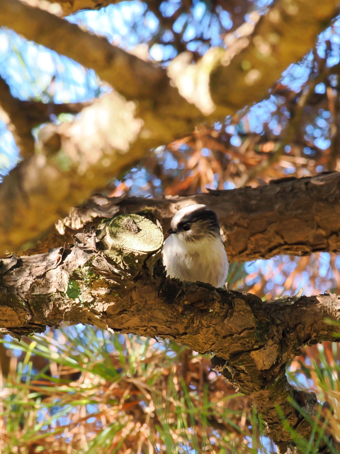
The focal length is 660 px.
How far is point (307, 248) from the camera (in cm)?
58.0
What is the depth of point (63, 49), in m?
0.426
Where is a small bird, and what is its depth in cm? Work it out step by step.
Position in the image: (195, 247)
Edge pixels: (187, 206), (203, 282)
Span in pixels = √((203 - 187)² + (282 - 206)²) = 78 px
True span ≈ 6.6 cm
Distance = focal length × true span / span in pixels = 660 × 6.6 / 78 = 55.8 cm
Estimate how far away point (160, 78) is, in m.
0.427
